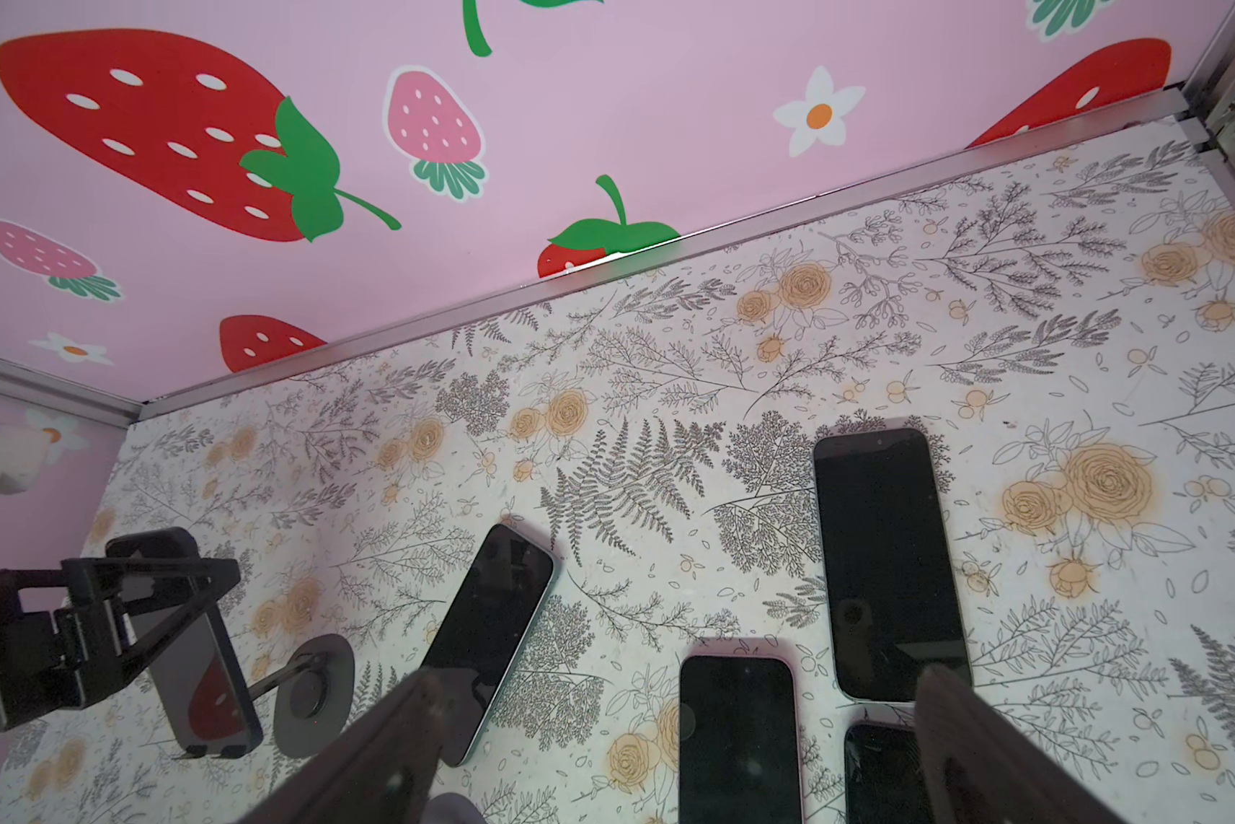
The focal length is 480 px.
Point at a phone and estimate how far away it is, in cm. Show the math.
Pixel: (737, 723)
Edge pixels: (679, 760), (797, 760)
Span in pixels = 797 - 679 = 118 px
Physical span ≈ 6.9 cm
Distance = focal length * physical span / span in pixels = 480 * 6.9 / 118 = 28.1 cm
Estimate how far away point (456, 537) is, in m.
0.41
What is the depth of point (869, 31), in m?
0.32
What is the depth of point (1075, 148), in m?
0.35
